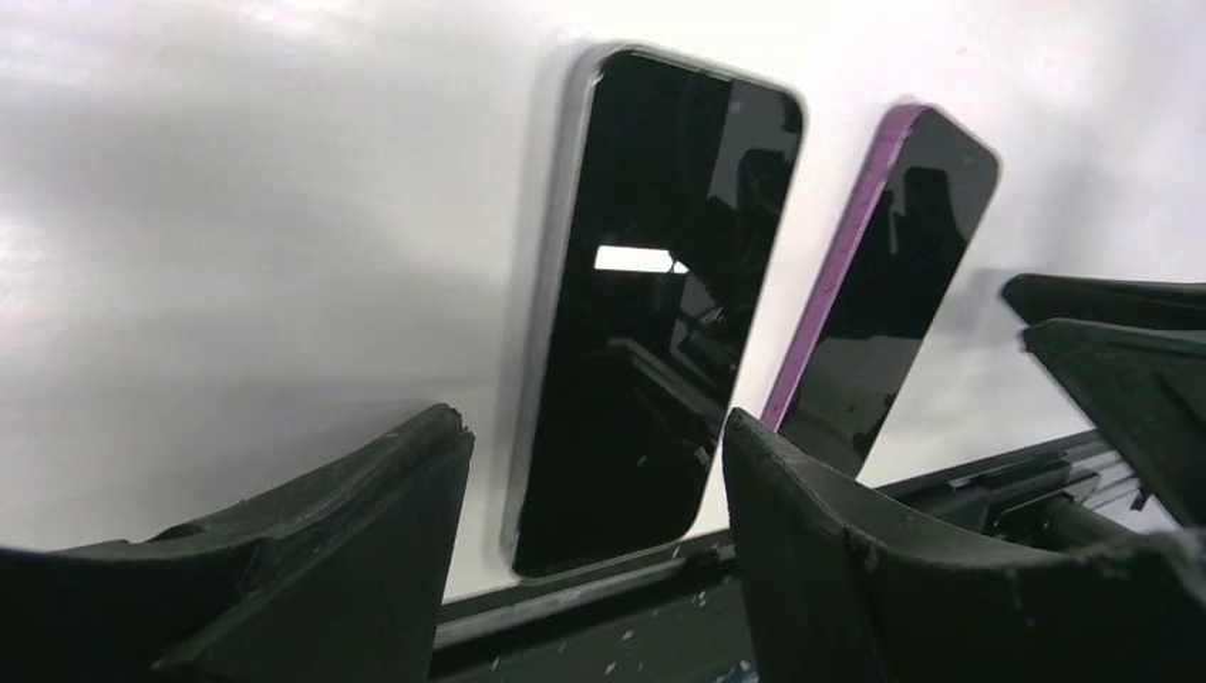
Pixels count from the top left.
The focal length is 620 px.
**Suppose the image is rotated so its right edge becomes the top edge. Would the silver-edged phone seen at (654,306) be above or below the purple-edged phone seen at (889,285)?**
below

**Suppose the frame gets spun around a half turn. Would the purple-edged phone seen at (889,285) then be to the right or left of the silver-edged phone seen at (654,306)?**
left

